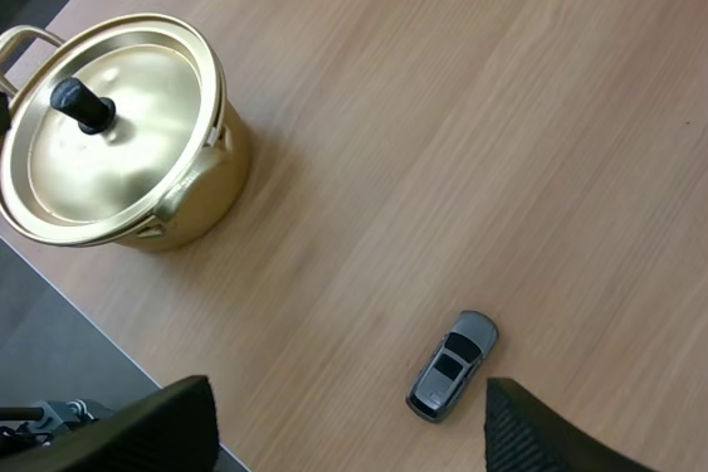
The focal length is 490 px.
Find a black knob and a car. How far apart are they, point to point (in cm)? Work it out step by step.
Black knob: pixel (73, 100), depth ≈ 28.3 cm
Car: pixel (436, 389), depth ≈ 26.7 cm
Offset in the image plane ≈ 26.8 cm
Depth offset = 28.3 - 26.7 = 1.6 cm
Total distance = √(offset in the image plane² + depth offset²) = √(26.8² + 1.6²) = 26.8 cm
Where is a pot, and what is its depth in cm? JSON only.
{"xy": [123, 151], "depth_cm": 29.7}
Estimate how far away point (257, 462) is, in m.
0.299
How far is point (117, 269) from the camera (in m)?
0.368
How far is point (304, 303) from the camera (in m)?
0.324
